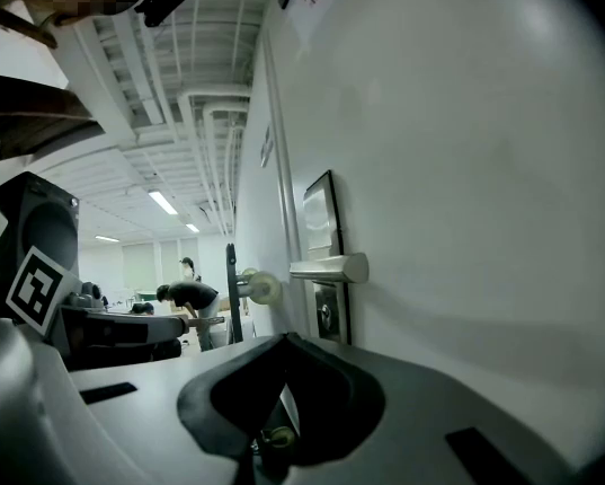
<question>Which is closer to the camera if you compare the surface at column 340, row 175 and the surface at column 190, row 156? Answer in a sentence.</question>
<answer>That would be the surface at column 340, row 175.</answer>
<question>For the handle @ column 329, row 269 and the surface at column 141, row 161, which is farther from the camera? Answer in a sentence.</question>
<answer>The surface at column 141, row 161 is farther.</answer>
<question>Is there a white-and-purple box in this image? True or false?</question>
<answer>False.</answer>
